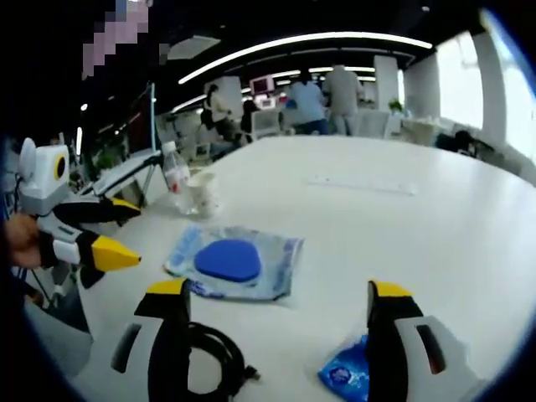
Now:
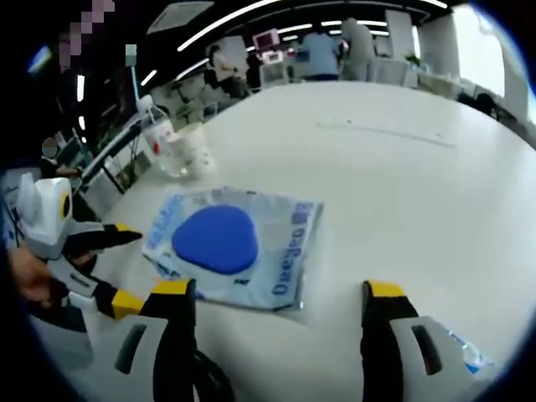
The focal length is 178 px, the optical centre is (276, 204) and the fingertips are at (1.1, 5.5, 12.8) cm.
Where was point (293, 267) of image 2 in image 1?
[285, 274]
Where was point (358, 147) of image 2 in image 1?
[332, 201]
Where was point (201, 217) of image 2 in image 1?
[217, 246]
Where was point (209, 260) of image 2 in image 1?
[226, 273]
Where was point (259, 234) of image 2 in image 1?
[262, 256]
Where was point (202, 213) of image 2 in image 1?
[218, 243]
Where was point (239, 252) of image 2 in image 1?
[248, 268]
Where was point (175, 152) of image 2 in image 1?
[193, 195]
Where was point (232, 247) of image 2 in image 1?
[243, 265]
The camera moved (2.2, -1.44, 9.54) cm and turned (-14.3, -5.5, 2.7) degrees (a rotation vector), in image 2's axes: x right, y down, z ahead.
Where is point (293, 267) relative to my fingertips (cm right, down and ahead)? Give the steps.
Same point in image 1: (285, 274)
Lens distortion: too large to triangulate
Estimated depth ≈ 11.9 cm
Right of the camera ≈ 1.2 cm
Down from the camera ≈ 4.5 cm
Offset = (right, down, depth) - fingertips = (1.2, 4.5, 11.9) - (1.1, 5.5, 12.8) = (0.1, -1.0, -0.9) cm
Between the fingers? maybe
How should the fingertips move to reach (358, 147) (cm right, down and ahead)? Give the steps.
Same point in image 1: (332, 201)
Lens distortion: too large to triangulate
Estimated depth ≈ 24.0 cm
Right of the camera ≈ 12.4 cm
Down from the camera ≈ -8.6 cm
Offset = (right, down, depth) - fingertips = (12.4, -8.6, 24.0) - (1.1, 5.5, 12.8) = (11.3, -14.1, 11.2) cm
Between the fingers? no
